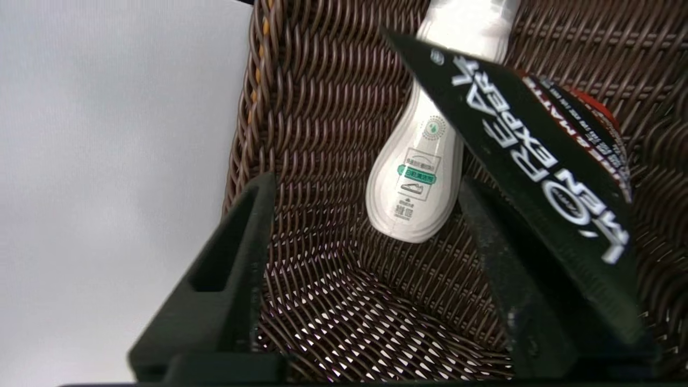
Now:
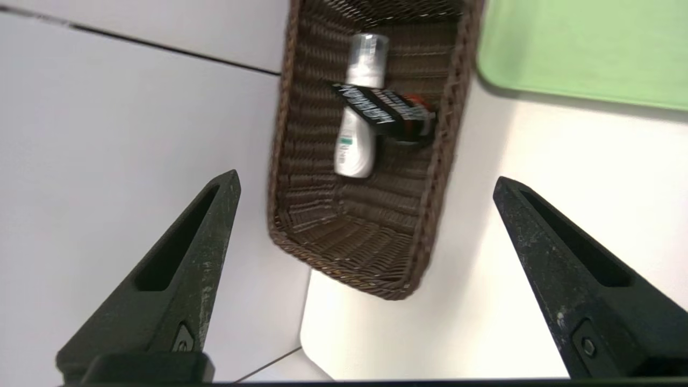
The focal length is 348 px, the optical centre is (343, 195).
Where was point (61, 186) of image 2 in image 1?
out of view
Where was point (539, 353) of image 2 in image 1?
out of view
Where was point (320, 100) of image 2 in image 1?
[343, 66]
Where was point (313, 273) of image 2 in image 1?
hidden
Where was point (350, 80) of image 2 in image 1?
[415, 34]
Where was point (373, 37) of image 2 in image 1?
out of view
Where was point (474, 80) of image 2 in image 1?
out of view
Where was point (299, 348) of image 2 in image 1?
out of view
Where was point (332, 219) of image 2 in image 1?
[340, 279]
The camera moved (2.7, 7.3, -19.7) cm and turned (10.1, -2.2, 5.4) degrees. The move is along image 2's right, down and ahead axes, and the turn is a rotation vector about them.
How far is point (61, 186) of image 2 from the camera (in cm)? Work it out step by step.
Same point in image 1: out of view, so can't triangulate
Estimated depth: about 26.0 cm
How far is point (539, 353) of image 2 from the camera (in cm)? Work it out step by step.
Same point in image 1: out of view, so can't triangulate
Estimated depth: about 32.0 cm
